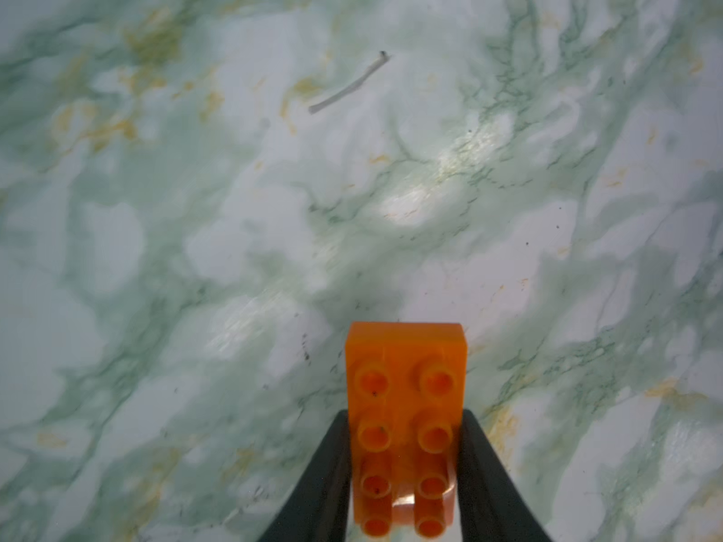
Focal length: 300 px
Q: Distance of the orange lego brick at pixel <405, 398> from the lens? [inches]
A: 3.3 inches
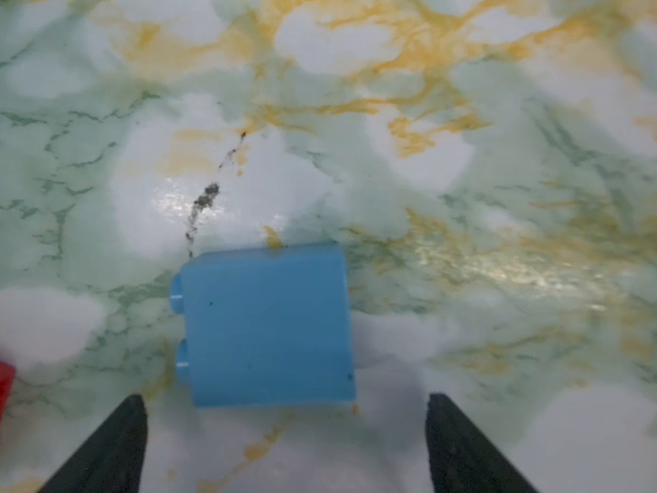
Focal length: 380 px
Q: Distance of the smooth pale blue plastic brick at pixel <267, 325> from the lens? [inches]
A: 3.5 inches
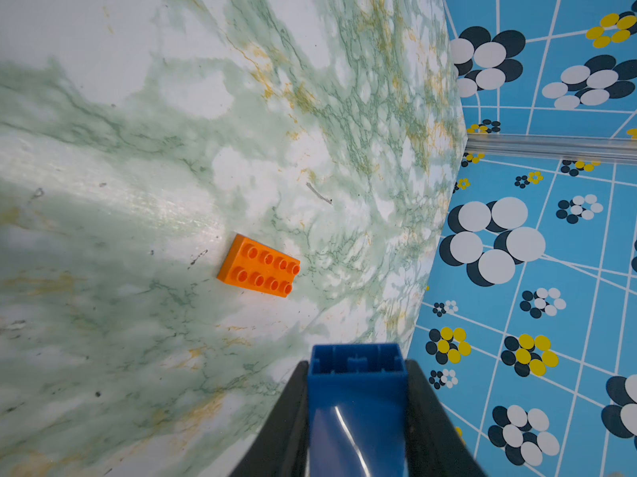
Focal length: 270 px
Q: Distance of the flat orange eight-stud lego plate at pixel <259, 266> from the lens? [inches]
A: 8.3 inches
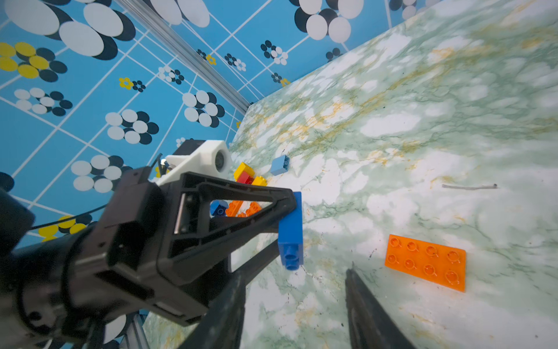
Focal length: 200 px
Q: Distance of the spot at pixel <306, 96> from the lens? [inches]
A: 20.0 inches
